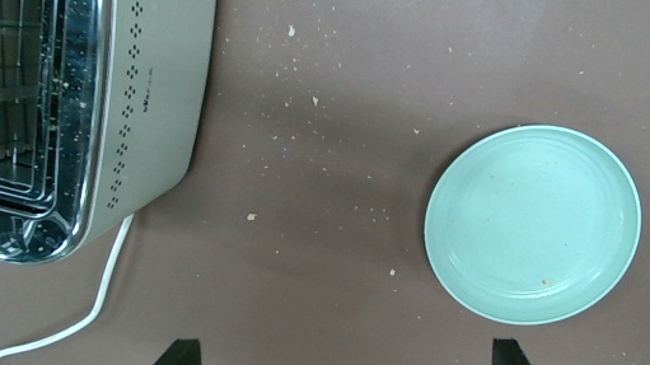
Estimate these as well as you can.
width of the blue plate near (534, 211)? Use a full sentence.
The span of the blue plate near (534, 211) from edge to edge is 20.0cm.

